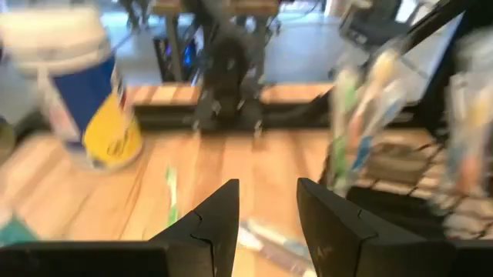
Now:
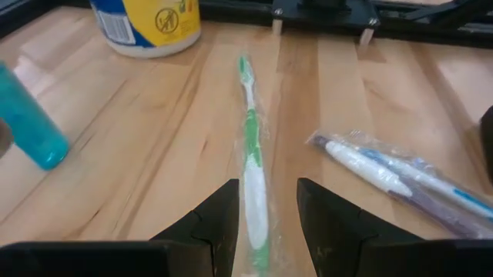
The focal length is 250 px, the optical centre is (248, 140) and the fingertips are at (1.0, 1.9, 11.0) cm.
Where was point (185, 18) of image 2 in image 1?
[129, 143]
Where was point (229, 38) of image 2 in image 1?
[163, 146]
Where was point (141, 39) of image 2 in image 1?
[97, 164]
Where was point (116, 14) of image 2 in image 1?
[80, 148]
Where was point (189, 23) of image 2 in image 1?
[132, 145]
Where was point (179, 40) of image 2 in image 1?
[126, 158]
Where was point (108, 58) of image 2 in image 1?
[75, 176]
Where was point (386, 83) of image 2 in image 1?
[268, 167]
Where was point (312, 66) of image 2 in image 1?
[220, 161]
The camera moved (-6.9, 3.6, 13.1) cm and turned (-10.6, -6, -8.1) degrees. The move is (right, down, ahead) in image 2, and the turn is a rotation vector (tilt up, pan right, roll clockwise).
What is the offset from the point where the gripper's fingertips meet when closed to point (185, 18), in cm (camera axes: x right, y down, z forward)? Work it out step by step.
Same point in image 1: (129, 143)
Lens distortion: small
With the camera's turn undone = (129, 143) rotated by (10.6, 6, 8.1) degrees = (162, 83)
Shift in y = 83 - 18 = 65 px
Pixels from centre = 83 - 140 = -57 px
Depth = (focal length * move down - pixels from centre * move ahead) / shift = (250 * 3.6 - (-57) * 13.1) / 65 = (900 - (-746.7)) / 65 = 1646.7 / 65 = 25.3 cm
Right of the camera = (x - centre x) * depth / focal length = (185 - 248) * 25.3 / 250 = -6.4 cm
Down from the camera = (y - centre y) * depth / focal length = (18 - 140) * 25.3 / 250 = -12.3 cm
Offset = (right, down, depth) - fingertips = (-6.4, -12.3, 25.3) - (1.0, 1.9, 11.0) = (-7.4, -14.2, 14.3) cm
Between the fingers? no
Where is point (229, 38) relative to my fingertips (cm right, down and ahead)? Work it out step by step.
Same point in image 1: (163, 146)
Lens distortion: small
With the camera's turn undone = (163, 146) rotated by (10.6, 6, 8.1) degrees = (193, 90)
Shift in y = 90 - 38 = 52 px
Pixels from centre = 90 - 140 = -50 px
Depth = (focal length * move down - pixels from centre * move ahead) / shift = (250 * 3.6 - (-50) * 13.1) / 52 = (900 - (-655)) / 52 = 1555 / 52 = 29.9 cm
Right of the camera: about -2.2 cm
Down from the camera: about -12.4 cm
Offset = (right, down, depth) - fingertips = (-2.2, -12.4, 29.9) - (1.0, 1.9, 11.0) = (-3.2, -14.3, 18.9) cm
Between the fingers? no
